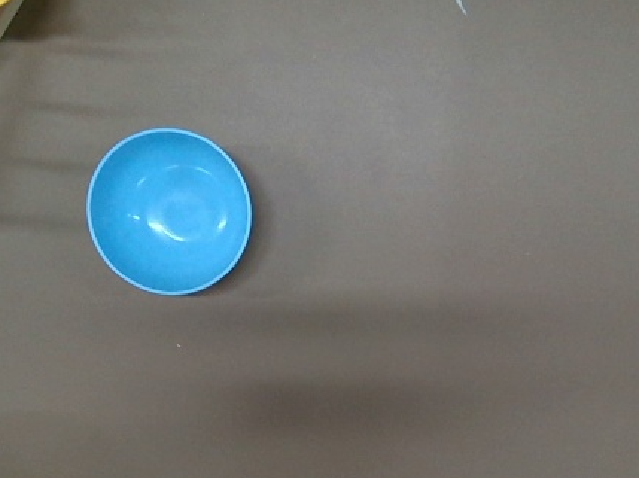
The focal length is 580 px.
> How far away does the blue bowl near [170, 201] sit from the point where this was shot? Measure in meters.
The depth is 0.505 m.
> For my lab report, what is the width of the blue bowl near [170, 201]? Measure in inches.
I'd put it at 5.3 in.
